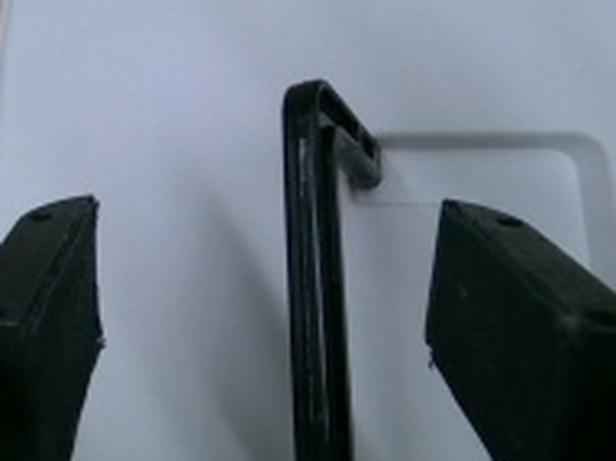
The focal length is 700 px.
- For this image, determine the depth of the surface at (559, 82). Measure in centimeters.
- 17.4 cm
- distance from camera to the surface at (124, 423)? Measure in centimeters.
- 14.4 cm
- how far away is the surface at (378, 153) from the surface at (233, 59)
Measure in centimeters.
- 4.0 cm
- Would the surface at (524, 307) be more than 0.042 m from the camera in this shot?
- Yes
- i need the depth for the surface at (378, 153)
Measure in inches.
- 6.5 in
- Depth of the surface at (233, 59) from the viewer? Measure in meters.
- 0.164 m
